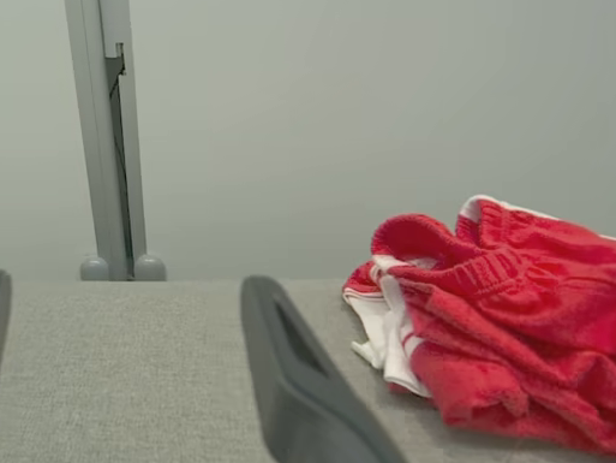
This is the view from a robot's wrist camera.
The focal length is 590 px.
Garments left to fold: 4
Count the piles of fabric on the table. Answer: There is one pile of fabric on the table.
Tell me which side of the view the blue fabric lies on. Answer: The fabric is red with white trim, not blue, and it lies on the right side.
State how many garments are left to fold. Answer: 4 garments
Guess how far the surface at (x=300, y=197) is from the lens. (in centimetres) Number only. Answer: 72.3
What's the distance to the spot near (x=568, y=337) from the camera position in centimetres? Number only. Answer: 28.8
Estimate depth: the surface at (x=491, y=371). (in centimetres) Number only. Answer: 28.6
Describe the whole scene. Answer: A crumpled heap of red fabric with white trim lies on the right side of a grey, textured surface. Behind it is a plain pale grey-green wall or partition with a metal upright on the left. Dark gripper fingers show at the bottom and left edge of the view.
